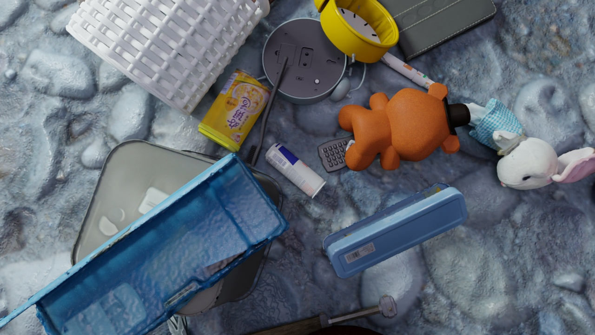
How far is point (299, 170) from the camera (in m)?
0.607
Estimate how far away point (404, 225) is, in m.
0.586
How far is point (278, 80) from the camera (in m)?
0.608
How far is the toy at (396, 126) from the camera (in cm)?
59.0
